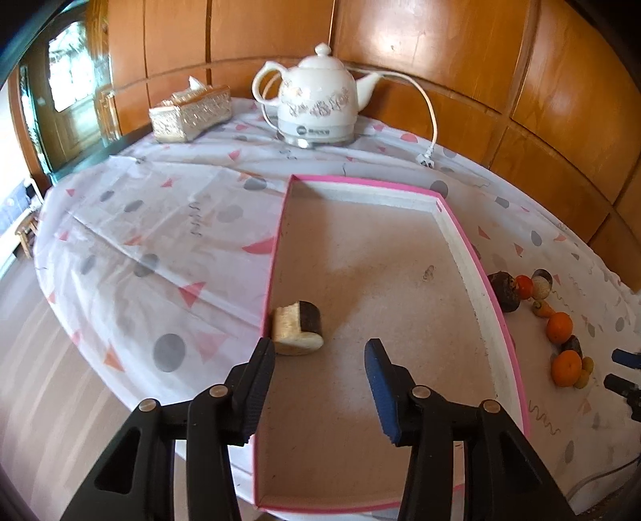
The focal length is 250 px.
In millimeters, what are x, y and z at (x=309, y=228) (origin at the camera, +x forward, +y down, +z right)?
(243, -51, -9)

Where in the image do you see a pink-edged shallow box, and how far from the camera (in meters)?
(461,237), 0.225 meters

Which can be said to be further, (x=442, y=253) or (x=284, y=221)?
(x=442, y=253)

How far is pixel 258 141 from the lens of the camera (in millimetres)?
390

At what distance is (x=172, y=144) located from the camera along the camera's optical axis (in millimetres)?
389

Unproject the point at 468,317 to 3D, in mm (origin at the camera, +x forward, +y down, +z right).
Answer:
(194, 35, 138)

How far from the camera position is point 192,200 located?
0.272m

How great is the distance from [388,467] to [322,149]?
42.6cm

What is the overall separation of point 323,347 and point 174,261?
0.528 feet

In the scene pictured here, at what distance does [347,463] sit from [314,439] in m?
0.027

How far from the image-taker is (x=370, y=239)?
242 mm

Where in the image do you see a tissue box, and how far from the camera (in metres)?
(191, 113), 0.366 metres

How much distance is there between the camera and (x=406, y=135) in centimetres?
41.5

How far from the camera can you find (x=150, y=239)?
8.83 inches

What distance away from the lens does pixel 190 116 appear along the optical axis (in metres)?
0.369

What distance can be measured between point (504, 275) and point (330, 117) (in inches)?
13.59

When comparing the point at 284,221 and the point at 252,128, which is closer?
the point at 284,221

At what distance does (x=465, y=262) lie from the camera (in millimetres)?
218

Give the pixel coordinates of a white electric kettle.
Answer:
(317, 100)

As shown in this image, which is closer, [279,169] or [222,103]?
[279,169]
